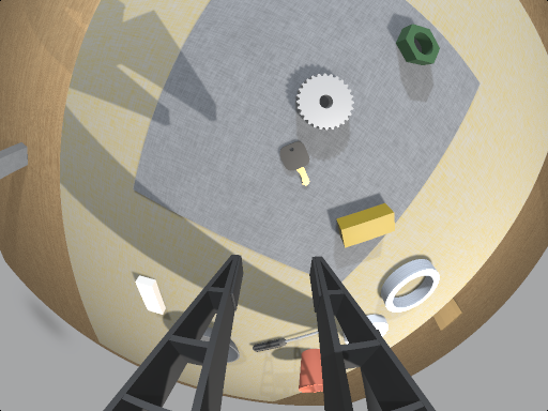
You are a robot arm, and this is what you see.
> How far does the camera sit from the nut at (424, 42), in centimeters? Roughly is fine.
13cm
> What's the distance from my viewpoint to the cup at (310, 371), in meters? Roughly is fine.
0.33m
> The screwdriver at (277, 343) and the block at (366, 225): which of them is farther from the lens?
the screwdriver
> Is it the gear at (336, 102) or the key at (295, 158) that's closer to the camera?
the gear
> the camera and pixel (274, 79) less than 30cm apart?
yes
